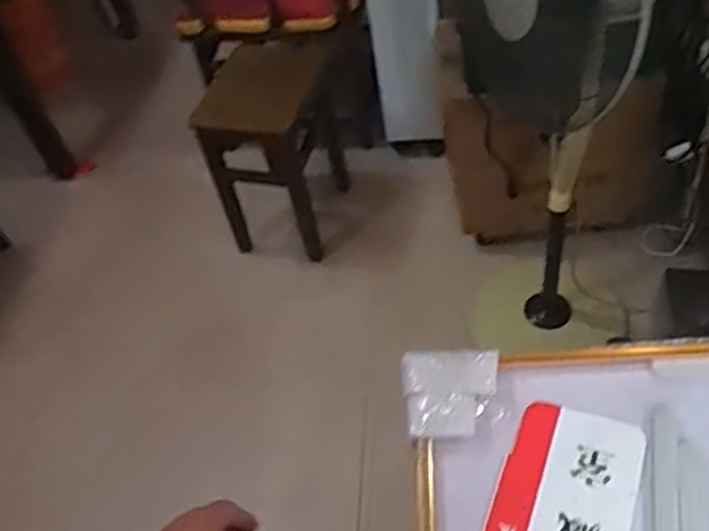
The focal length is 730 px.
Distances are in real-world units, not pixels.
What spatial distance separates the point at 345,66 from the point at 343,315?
0.75 m

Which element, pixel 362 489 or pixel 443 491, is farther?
pixel 362 489

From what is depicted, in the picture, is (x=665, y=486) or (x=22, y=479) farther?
(x=22, y=479)

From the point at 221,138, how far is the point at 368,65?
53.0 cm

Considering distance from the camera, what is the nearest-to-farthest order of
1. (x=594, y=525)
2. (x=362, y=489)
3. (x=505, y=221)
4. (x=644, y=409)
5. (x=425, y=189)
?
(x=594, y=525) < (x=644, y=409) < (x=362, y=489) < (x=505, y=221) < (x=425, y=189)

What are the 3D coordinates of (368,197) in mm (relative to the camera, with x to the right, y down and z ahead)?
(54, -212, 2311)

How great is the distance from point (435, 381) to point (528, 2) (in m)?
0.61

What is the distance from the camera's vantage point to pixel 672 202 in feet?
6.13

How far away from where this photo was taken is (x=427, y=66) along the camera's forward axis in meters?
2.08

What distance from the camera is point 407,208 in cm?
223.2

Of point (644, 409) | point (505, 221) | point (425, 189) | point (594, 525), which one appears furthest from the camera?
point (425, 189)

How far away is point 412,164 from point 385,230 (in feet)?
0.79

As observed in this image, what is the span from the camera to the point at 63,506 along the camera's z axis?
208.1 cm

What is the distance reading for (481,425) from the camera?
0.81 m

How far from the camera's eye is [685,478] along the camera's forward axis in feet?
2.40

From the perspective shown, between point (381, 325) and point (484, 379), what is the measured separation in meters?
1.22

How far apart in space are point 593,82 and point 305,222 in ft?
3.73

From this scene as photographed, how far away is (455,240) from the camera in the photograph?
2.11 m

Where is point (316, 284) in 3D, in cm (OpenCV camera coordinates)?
(-10.1, 6.0, 219.7)

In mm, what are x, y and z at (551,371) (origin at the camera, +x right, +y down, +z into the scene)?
(243, 129, 859)

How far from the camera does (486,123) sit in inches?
70.55

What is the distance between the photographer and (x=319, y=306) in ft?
7.06

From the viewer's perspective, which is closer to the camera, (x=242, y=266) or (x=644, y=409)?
(x=644, y=409)
